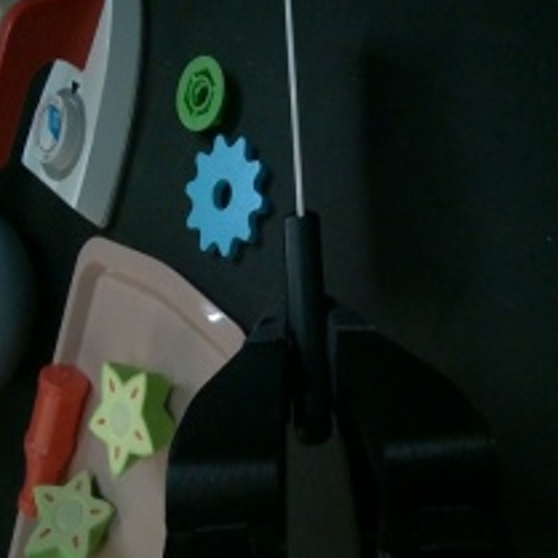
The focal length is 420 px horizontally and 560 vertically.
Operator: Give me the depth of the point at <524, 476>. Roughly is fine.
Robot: 16 centimetres
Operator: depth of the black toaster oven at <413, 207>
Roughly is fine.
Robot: This image doesn't seem to have a black toaster oven in it.
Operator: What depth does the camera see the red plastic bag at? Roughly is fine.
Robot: This image doesn't seem to have a red plastic bag in it.
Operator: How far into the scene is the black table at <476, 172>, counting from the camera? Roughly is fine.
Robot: 17 centimetres
